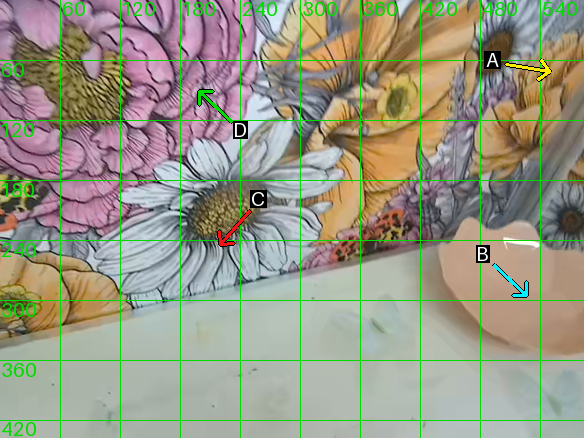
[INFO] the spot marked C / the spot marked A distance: 52.3 cm
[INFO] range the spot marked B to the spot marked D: 56.9 cm
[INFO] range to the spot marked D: 47.8 cm
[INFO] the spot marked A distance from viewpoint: 67.3 cm
